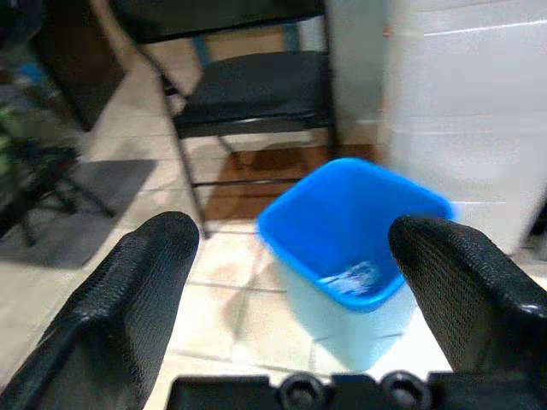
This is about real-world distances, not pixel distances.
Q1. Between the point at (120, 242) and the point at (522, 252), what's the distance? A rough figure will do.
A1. Roughly 99 centimeters.

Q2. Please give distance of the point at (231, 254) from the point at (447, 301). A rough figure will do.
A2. My estimate is 94 centimeters.

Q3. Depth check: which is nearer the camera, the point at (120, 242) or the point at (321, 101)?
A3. The nearer one is the point at (120, 242).

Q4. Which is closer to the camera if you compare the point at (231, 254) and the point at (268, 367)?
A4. Pretty sure it's the point at (268, 367).

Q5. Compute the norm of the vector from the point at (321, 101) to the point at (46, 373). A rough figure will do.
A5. Close to 82 centimeters.

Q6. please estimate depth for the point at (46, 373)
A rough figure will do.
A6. Maybe 6 centimeters.

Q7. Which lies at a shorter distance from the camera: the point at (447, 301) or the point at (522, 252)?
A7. The point at (447, 301) is in front.

